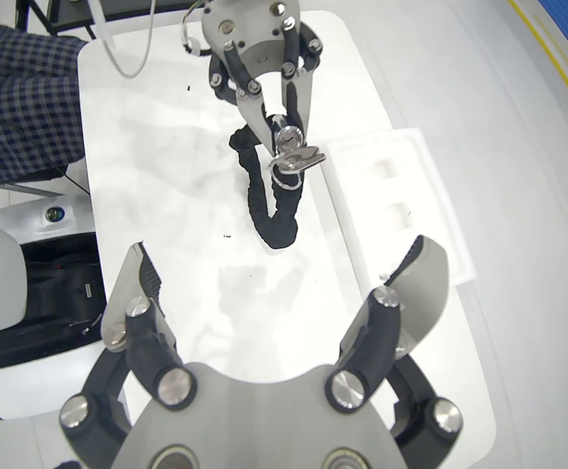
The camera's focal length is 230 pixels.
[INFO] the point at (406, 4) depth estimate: 60 inches
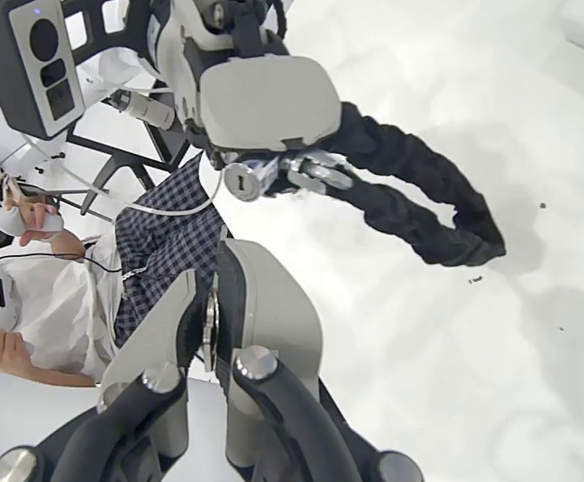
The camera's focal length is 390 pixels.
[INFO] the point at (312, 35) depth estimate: 24 inches
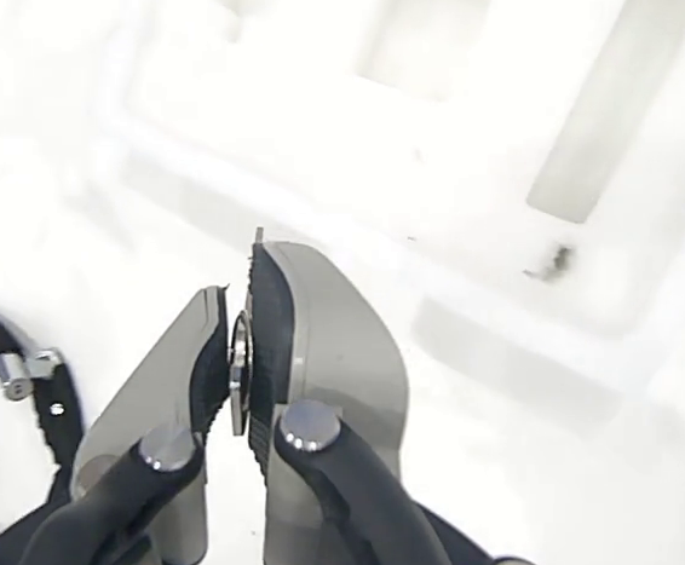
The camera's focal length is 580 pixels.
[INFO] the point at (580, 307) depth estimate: 9 inches
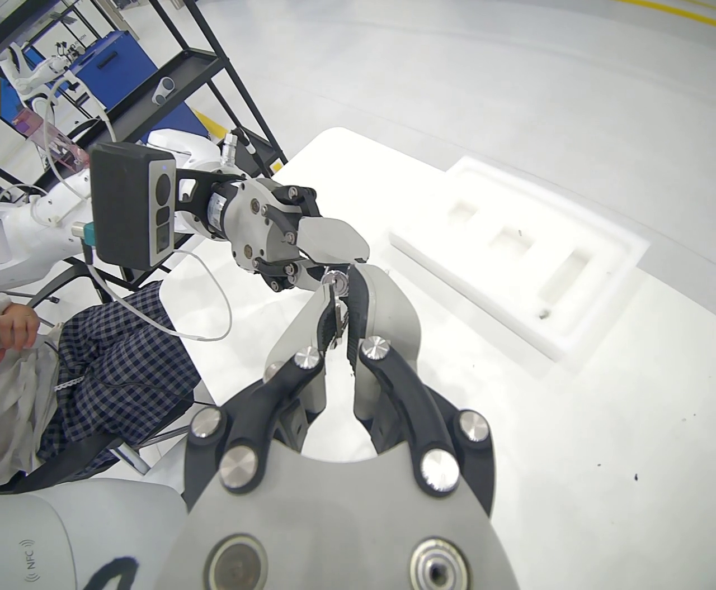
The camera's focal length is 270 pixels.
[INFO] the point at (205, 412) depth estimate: 3 inches
